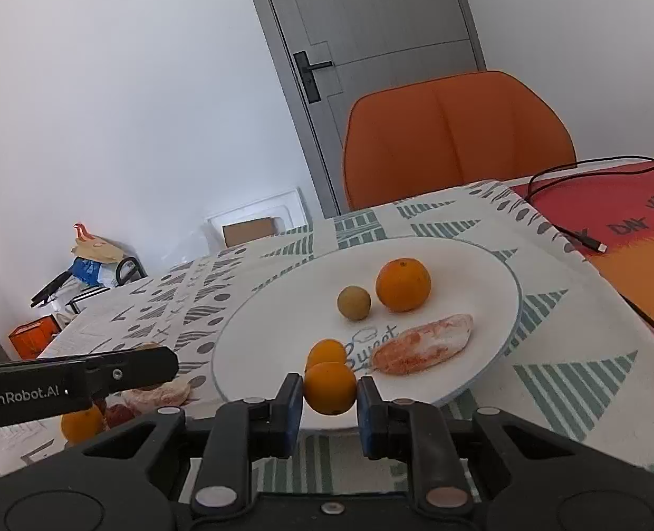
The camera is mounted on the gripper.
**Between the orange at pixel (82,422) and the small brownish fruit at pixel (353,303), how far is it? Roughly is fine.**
236 mm

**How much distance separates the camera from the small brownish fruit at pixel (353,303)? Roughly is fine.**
296 mm

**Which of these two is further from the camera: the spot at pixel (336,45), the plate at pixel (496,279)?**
the spot at pixel (336,45)

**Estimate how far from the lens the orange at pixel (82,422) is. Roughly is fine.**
246 mm

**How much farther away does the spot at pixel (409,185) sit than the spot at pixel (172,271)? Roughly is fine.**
162 mm

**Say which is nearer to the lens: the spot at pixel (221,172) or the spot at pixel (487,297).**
the spot at pixel (487,297)

